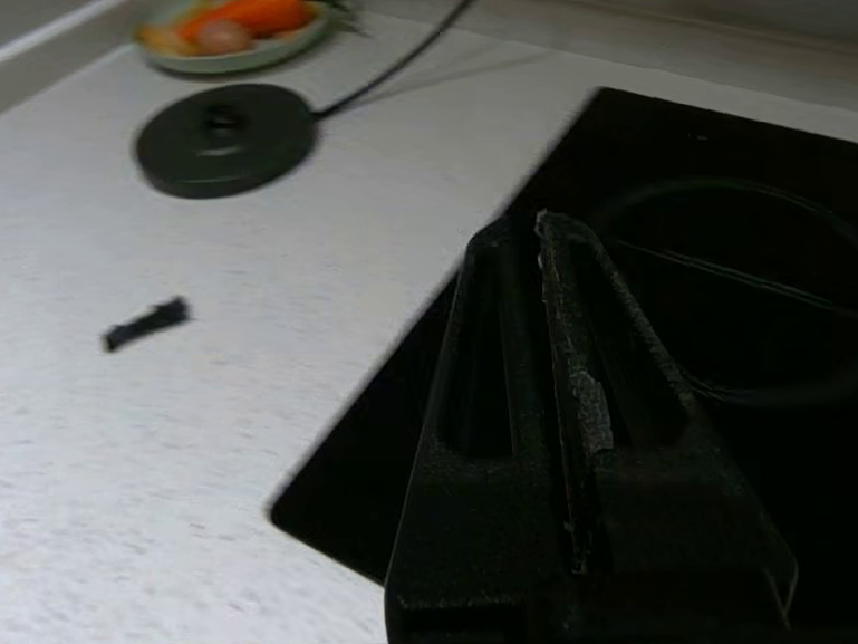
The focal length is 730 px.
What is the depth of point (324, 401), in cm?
38.5
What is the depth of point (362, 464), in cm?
35.6
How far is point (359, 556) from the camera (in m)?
0.324
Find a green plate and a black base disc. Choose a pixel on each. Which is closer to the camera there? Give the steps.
Green plate: at (175, 64), depth ≈ 63.6 cm
Black base disc: at (230, 136), depth ≈ 54.0 cm
Compare the depths: 54.0 < 63.6
Answer: black base disc
